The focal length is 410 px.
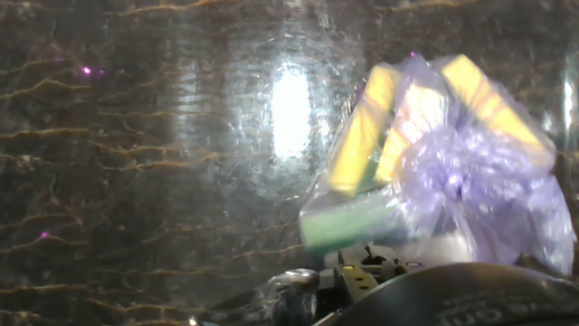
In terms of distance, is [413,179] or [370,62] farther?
[370,62]

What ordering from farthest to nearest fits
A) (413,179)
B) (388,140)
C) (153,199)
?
(153,199) > (388,140) > (413,179)

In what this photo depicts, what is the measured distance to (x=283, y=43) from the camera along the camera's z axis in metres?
0.39

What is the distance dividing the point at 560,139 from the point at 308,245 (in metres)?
0.27

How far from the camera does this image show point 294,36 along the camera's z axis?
39.0 cm

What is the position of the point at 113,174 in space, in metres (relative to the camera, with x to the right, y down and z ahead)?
(-0.172, 0.008, 0.388)

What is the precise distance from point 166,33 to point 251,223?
197 millimetres

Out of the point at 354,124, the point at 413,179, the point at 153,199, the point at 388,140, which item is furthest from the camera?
the point at 153,199

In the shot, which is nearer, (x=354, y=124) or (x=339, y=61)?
(x=354, y=124)

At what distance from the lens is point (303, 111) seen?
389 millimetres

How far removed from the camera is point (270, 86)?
39.0 cm

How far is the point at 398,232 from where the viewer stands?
276 millimetres

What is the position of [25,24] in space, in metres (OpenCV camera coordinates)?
(-0.258, -0.134, 0.391)

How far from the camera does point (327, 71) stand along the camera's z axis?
389 millimetres

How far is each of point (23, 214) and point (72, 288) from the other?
3.33 inches

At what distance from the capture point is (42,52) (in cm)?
39.1

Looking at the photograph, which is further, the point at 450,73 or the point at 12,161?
the point at 12,161

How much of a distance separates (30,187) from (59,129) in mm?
62

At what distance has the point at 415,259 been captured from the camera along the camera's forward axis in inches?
10.78

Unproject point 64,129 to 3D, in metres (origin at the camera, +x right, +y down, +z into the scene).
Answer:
(-0.218, -0.035, 0.390)

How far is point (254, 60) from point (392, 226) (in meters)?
0.21

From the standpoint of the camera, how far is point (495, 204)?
25.2 centimetres
